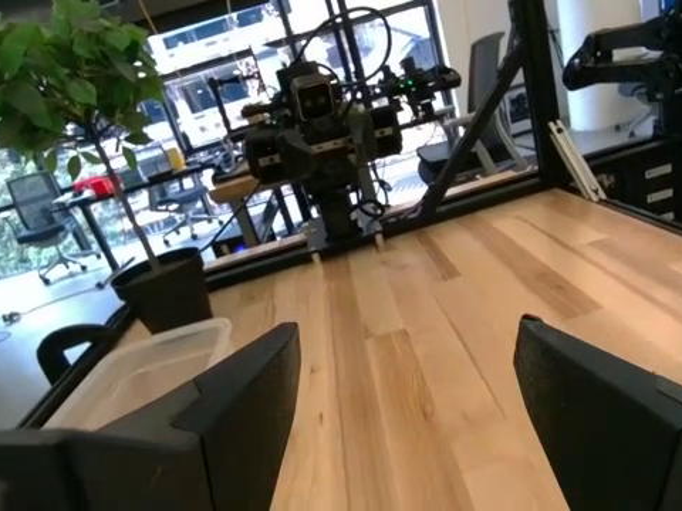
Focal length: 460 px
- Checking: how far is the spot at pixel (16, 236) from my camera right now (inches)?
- About 154 in.
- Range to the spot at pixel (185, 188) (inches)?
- About 145 in.
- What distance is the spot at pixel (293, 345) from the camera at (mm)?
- About 98 mm.
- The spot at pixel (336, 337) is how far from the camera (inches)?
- About 20 in.
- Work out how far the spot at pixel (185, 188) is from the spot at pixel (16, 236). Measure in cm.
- About 155 cm.
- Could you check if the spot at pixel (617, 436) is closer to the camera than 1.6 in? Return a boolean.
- False
